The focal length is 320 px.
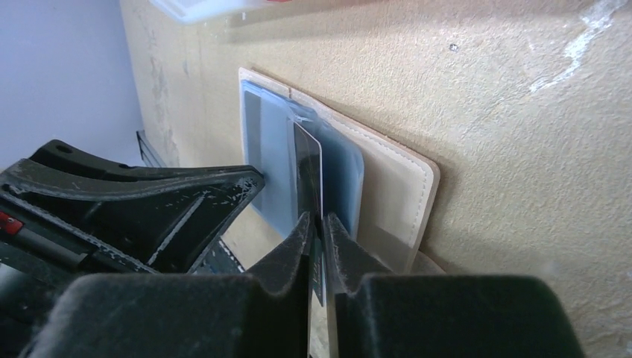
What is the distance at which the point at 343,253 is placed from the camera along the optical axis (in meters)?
0.094

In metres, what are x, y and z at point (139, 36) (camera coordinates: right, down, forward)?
(-0.267, -0.216, 0.468)

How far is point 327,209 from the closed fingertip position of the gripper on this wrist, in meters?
0.012

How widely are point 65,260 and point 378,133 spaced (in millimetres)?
168

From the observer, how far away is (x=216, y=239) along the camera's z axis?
202 mm

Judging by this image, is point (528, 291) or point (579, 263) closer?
point (528, 291)

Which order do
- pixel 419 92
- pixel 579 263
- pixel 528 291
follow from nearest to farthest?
pixel 528 291, pixel 579 263, pixel 419 92

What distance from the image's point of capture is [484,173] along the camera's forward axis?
0.340 ft

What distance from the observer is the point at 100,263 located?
6.76 inches

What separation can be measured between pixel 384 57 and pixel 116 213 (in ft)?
0.516

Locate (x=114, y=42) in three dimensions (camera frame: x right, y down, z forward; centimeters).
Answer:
(-38.3, -26.2, 59.0)

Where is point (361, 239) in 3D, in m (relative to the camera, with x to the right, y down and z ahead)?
(0.020, 0.027, 0.162)

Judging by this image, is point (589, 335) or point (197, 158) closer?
point (589, 335)

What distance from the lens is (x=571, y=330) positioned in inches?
1.22

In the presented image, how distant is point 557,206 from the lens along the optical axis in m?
0.089

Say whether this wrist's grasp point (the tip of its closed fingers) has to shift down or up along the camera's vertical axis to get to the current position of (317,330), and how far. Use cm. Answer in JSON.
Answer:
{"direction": "down", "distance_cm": 8.8}

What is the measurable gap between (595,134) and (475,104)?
1.26 inches

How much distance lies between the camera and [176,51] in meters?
0.340

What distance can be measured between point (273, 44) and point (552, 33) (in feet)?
0.470

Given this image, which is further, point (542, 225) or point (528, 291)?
point (542, 225)

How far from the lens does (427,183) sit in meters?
0.121

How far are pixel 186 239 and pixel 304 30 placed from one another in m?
0.136

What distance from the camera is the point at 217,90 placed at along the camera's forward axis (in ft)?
0.894

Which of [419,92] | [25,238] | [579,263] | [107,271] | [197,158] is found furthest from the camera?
[197,158]

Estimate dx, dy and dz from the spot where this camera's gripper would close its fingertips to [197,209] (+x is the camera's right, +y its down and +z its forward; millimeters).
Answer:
(-72, 0, 43)

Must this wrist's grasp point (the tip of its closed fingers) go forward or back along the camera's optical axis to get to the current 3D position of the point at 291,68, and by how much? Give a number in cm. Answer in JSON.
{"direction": "forward", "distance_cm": 2.7}
